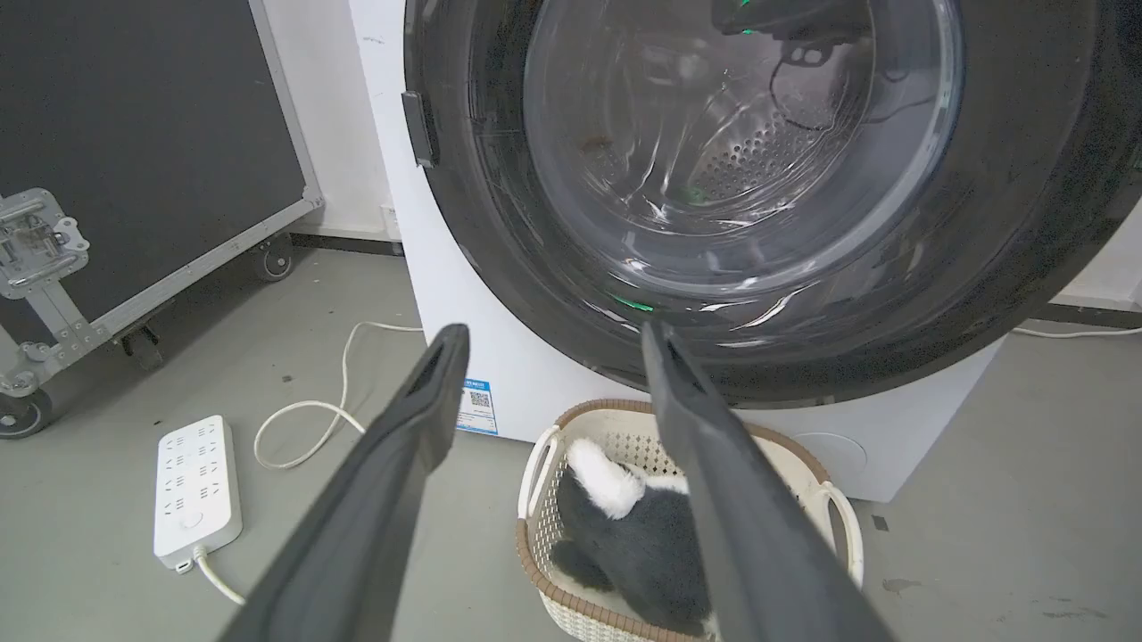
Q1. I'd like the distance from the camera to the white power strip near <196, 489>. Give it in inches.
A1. 22.8 in

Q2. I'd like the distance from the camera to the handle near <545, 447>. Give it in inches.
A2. 17.9 in

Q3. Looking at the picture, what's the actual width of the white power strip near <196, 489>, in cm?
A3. 11.1 cm

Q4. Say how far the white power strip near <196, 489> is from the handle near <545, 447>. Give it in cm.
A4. 51.4 cm

